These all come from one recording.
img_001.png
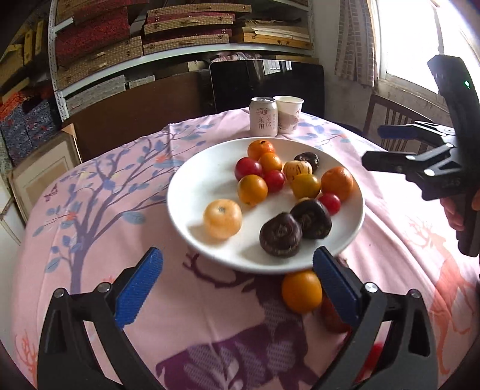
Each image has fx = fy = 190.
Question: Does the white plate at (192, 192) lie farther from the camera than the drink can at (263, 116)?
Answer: Nope.

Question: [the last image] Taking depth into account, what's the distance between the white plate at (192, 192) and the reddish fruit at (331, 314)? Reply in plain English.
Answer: Straight line: 21.7 centimeters.

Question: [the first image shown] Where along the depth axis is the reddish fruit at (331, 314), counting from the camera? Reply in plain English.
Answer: The reddish fruit at (331, 314) sits about 11.2 centimeters away.

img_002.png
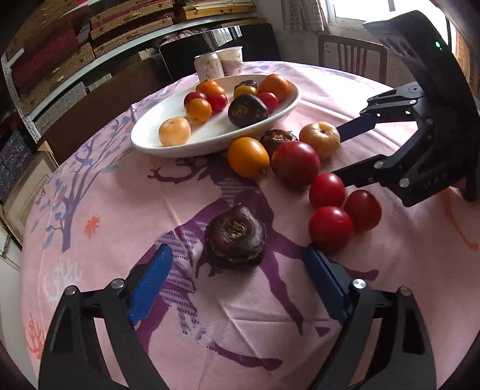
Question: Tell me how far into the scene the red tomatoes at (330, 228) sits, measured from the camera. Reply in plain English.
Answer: Maybe 9.9 centimeters.

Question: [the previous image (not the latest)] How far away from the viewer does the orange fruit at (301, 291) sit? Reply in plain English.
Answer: 12.7 centimeters from the camera.

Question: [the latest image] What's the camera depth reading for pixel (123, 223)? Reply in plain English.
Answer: I'd estimate 16.7 centimeters.

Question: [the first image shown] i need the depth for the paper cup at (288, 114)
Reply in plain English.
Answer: 38.0 centimeters.

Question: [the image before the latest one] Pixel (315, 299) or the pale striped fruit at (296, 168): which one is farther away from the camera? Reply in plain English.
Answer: It would be the pale striped fruit at (296, 168).

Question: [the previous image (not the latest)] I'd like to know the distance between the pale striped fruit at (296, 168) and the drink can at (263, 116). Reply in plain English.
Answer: Roughly 18.8 centimeters in a straight line.

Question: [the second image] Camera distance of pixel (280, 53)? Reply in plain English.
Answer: That's 124.0 centimeters.

